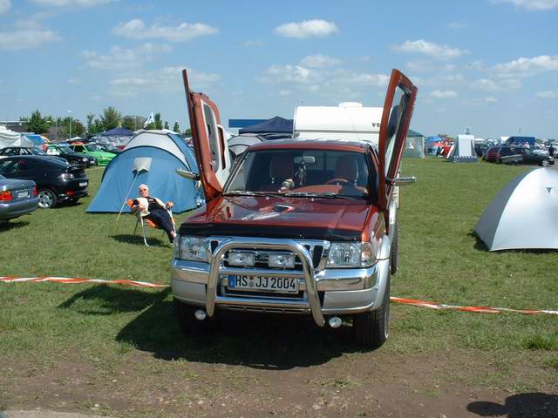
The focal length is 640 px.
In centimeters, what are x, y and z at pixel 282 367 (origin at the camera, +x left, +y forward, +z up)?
(-3, 565, -139)

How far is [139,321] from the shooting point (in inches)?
273

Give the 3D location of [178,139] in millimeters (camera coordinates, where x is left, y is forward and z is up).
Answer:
(2829, 18047, 1947)

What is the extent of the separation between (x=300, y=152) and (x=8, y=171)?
13.6m

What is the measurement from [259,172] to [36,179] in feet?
42.7

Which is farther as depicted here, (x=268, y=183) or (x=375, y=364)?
(x=268, y=183)

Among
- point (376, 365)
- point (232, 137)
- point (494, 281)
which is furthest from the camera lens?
point (232, 137)

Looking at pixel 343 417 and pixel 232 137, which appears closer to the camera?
pixel 343 417

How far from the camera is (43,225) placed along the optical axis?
14945 mm

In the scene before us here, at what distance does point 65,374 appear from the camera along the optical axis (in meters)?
5.44

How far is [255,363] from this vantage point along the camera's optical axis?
571cm

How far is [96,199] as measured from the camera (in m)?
17.0

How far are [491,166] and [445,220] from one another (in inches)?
1165

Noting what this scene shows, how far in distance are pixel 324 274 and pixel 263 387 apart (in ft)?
3.42

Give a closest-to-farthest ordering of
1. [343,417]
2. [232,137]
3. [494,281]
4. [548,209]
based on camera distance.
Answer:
[343,417] < [494,281] < [548,209] < [232,137]

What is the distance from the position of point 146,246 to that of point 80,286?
3.43 meters

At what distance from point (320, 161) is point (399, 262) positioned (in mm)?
4013

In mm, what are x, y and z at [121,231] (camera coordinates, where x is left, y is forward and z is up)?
(3424, 13977, -484)

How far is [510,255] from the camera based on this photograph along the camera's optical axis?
35.6ft

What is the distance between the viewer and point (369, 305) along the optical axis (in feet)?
18.0

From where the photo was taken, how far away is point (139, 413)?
183 inches

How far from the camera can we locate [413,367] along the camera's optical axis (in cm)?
566

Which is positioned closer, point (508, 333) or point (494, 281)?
point (508, 333)
